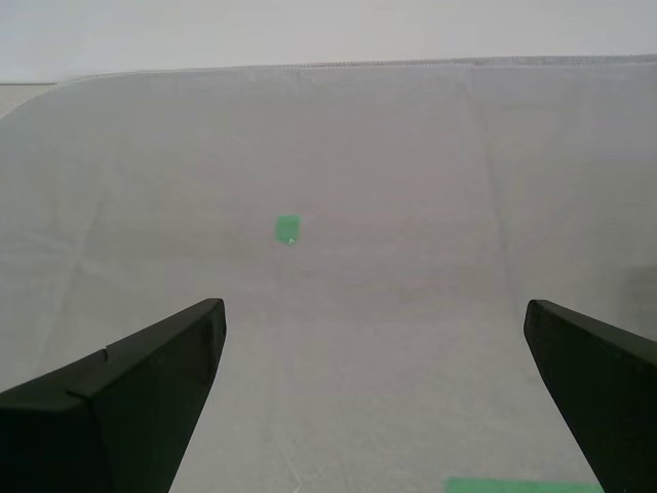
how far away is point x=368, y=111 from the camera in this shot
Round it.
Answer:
The estimated depth of point x=368, y=111 from the camera is 0.39 m.
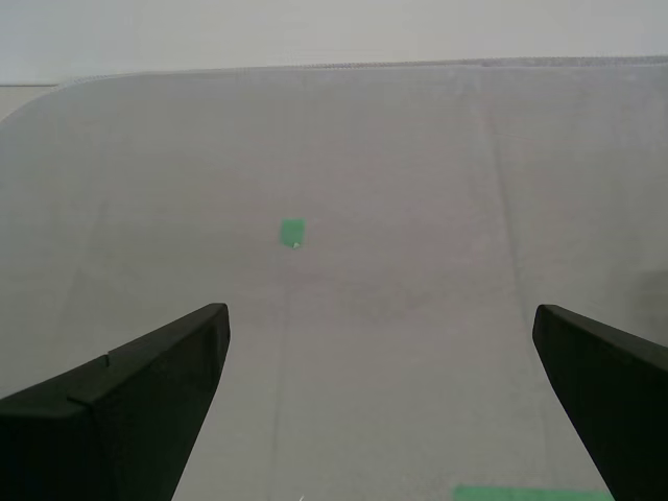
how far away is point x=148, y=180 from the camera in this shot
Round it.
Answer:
The estimated depth of point x=148, y=180 from the camera is 0.37 m.
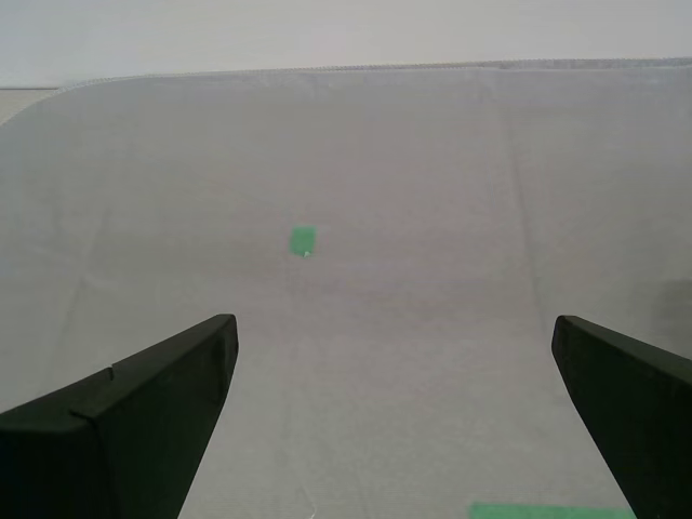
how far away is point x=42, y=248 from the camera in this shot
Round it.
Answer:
The estimated depth of point x=42, y=248 from the camera is 0.34 m.
